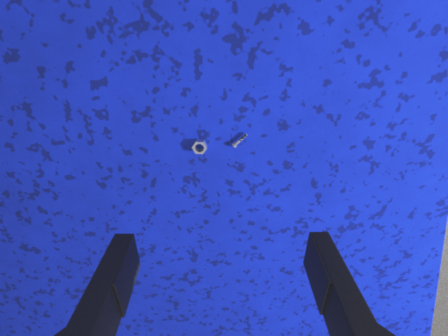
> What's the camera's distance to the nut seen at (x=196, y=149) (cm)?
approximately 27.3 centimeters
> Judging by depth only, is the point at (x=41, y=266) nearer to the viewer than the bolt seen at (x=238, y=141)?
no
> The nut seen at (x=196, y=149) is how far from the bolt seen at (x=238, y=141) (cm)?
approximately 4.2 centimeters
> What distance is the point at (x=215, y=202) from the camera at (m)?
approximately 0.309 meters
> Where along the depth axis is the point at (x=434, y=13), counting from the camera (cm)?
approximately 21.8 centimeters
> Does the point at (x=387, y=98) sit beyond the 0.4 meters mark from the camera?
no
